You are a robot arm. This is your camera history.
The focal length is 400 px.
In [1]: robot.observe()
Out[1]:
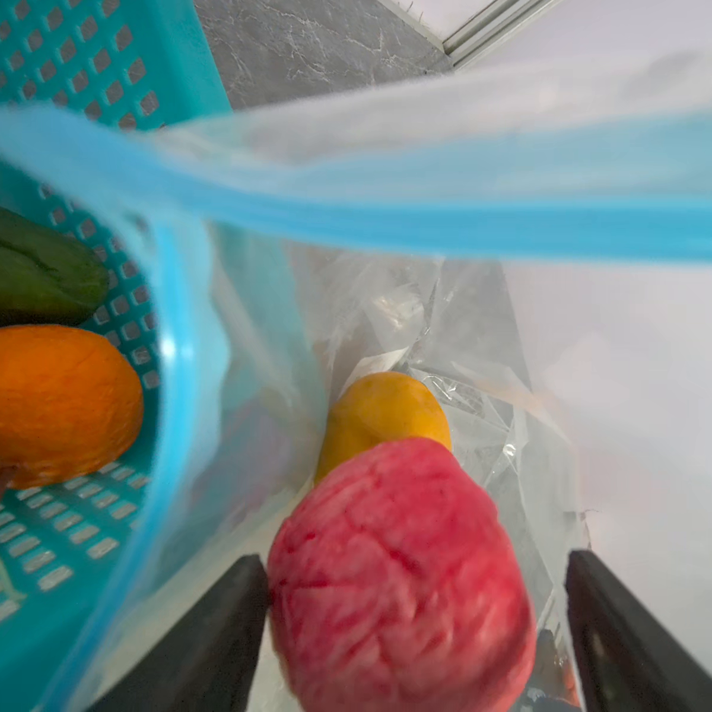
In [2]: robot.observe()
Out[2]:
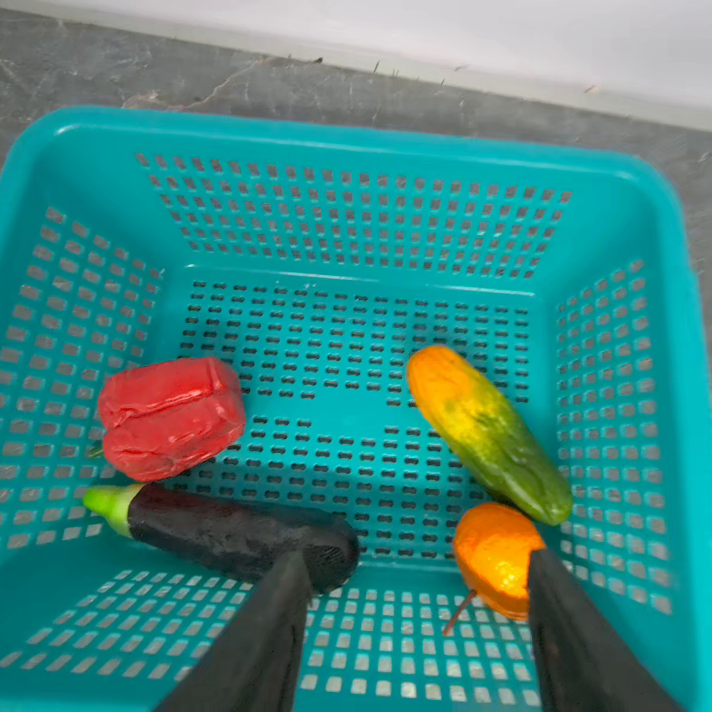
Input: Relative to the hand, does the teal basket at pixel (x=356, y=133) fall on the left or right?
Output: Left
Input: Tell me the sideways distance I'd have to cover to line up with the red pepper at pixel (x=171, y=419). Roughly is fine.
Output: Left 132 millimeters
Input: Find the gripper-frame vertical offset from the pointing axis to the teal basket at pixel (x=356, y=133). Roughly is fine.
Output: Up 89 millimeters
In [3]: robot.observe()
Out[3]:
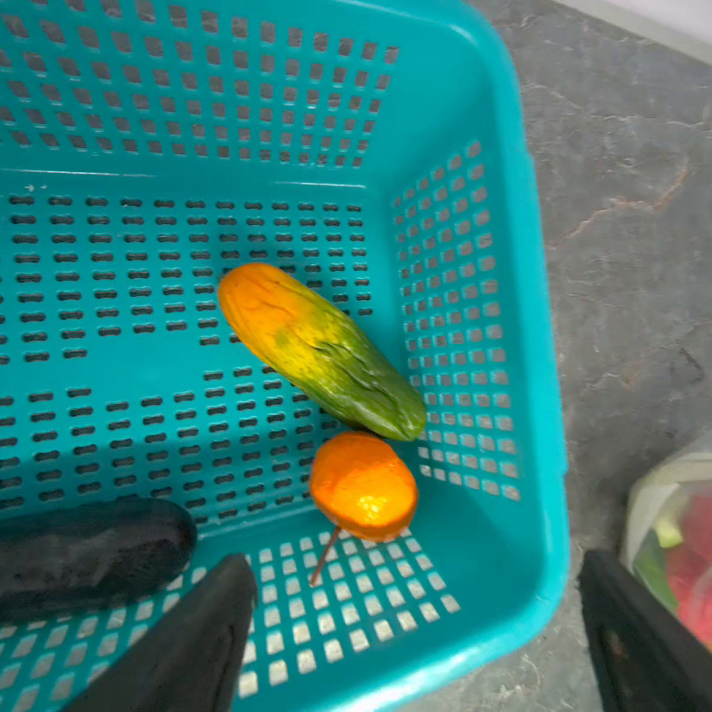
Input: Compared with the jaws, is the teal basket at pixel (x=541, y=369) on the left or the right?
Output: Right
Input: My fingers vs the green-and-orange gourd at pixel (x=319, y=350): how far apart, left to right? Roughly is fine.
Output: Left 43 millimeters
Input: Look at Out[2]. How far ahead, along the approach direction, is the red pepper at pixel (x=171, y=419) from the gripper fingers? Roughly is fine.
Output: Roughly 125 millimeters
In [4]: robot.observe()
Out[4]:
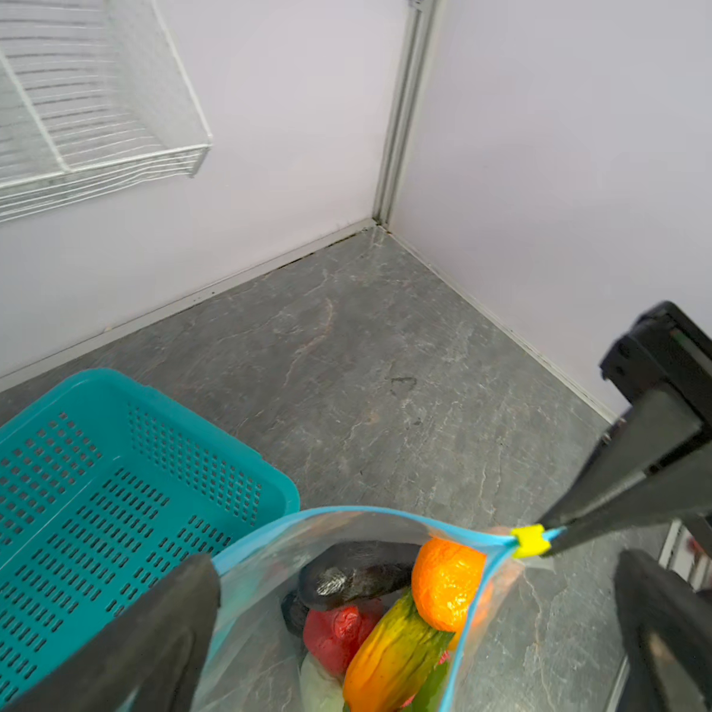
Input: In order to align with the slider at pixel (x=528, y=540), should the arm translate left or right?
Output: Right
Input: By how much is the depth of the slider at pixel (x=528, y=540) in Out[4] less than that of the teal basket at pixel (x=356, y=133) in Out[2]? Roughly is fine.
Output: 63 millimeters
